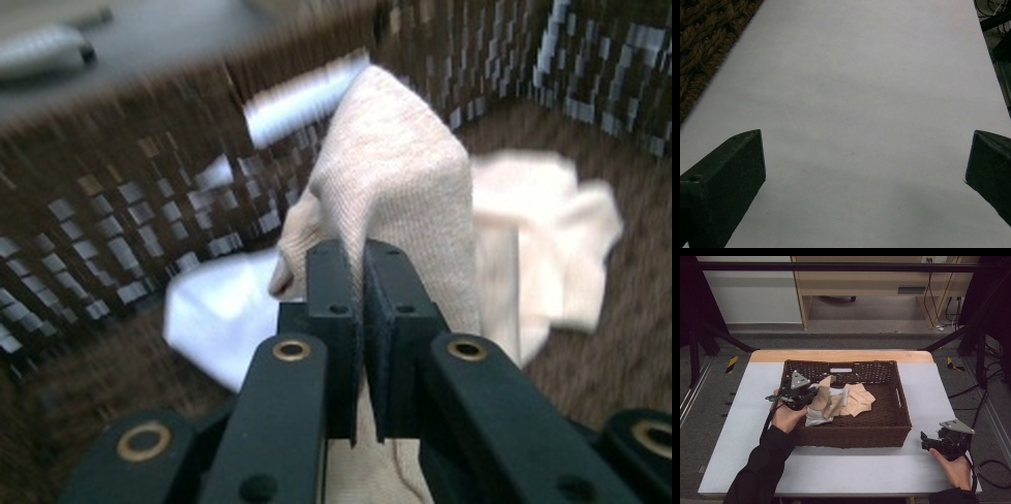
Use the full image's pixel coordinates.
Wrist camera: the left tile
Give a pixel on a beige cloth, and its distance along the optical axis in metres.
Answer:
(406,179), 0.121 metres

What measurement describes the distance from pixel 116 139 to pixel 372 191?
0.12 metres

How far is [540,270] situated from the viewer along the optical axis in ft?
0.74

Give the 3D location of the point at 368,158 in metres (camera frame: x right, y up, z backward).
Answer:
(0.009, 0.026, -0.126)

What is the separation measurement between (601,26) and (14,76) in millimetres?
1938

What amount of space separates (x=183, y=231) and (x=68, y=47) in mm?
1729

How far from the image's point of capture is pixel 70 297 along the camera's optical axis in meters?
0.20

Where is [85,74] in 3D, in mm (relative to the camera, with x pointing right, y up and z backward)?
(-910, 644, -1585)

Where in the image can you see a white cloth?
(221, 316)

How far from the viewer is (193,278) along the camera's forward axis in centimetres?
22.2

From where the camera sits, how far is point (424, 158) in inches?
4.97

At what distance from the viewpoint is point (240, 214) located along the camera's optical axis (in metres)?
0.24

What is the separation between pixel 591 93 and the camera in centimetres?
30.6

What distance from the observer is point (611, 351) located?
0.22 metres

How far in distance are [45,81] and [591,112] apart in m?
1.83

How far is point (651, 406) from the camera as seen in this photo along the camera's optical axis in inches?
7.85

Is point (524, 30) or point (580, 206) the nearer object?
point (580, 206)

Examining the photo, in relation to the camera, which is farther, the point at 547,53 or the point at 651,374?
the point at 547,53

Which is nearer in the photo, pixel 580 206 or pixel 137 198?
pixel 137 198
